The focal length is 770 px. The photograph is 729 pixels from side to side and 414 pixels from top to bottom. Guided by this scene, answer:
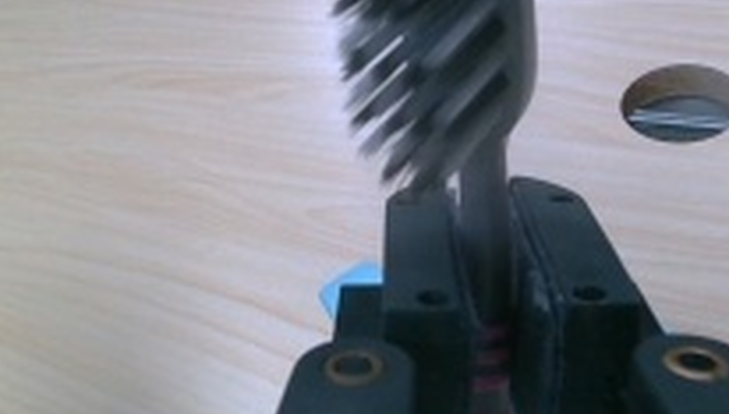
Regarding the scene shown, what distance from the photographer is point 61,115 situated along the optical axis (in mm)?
460

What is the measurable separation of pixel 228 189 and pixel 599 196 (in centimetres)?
17.1

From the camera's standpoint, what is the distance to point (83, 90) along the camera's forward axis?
47.2 centimetres

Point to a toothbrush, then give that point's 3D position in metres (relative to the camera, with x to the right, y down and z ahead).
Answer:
(461, 107), at (0.010, -0.010, 0.080)

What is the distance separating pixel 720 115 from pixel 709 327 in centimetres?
11.2

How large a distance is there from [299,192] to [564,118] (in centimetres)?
12.3

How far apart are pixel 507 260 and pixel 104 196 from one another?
336 millimetres

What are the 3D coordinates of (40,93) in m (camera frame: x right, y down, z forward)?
(-0.199, -0.070, 0.485)

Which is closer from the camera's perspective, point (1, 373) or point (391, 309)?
point (391, 309)

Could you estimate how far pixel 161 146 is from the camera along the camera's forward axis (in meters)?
0.41

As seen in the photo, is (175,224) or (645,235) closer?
(645,235)

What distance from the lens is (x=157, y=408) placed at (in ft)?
0.96

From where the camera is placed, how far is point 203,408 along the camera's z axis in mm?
287

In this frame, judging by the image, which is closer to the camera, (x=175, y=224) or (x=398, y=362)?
(x=398, y=362)

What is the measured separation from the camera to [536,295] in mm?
82

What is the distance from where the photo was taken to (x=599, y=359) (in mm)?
77

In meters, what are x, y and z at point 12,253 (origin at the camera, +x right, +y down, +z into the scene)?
(-0.171, 0.022, 0.385)

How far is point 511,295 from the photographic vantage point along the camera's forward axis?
9.3 centimetres
